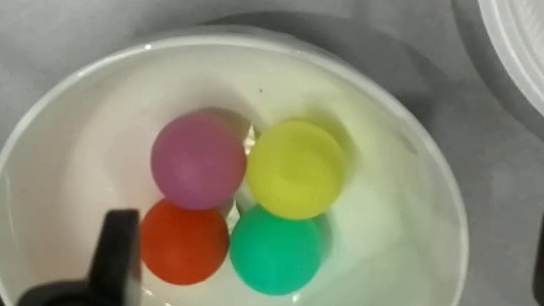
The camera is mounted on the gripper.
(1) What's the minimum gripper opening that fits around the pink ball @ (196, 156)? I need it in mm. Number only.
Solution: 38
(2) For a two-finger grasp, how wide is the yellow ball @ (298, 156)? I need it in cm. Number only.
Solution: 3.9
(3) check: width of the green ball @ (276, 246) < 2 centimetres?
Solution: no
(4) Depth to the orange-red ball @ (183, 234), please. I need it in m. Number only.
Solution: 0.315
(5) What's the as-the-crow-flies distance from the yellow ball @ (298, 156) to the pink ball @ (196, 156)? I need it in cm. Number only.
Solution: 4.1
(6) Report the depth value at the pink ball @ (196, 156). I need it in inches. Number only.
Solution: 11.5
